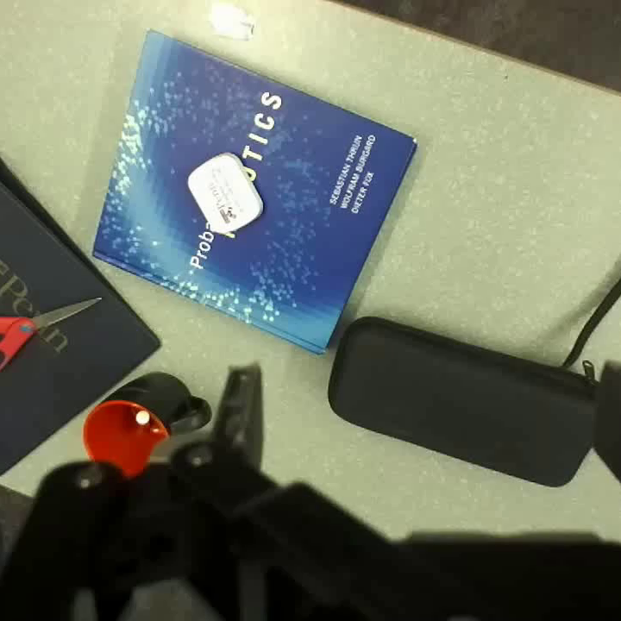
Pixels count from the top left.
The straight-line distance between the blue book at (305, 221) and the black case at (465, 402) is 20.9 centimeters.
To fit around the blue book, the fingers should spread 23.6 centimeters.
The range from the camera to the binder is 70.0 centimeters.
